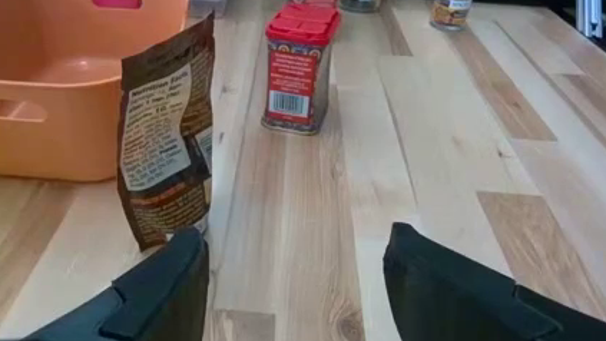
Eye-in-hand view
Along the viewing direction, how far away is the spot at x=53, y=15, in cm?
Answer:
Around 40.5 cm
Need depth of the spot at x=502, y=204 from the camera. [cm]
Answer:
Around 32.6 cm
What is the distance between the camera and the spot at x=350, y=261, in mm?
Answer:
Around 272 mm
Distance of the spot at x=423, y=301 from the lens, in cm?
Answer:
Around 8.7 cm
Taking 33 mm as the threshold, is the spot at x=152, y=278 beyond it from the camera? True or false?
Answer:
True
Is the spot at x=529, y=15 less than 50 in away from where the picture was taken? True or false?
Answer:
True
